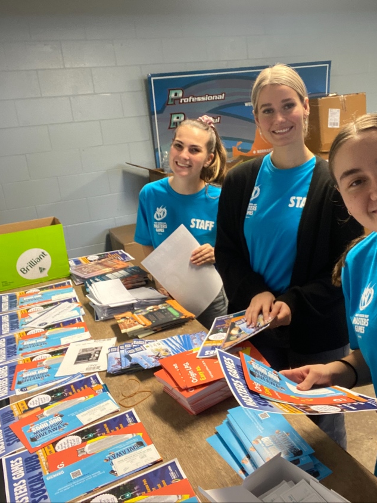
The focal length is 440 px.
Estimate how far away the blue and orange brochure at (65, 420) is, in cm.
118.3
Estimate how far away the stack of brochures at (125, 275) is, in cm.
220.8
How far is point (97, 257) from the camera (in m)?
2.590
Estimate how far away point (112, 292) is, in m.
1.974
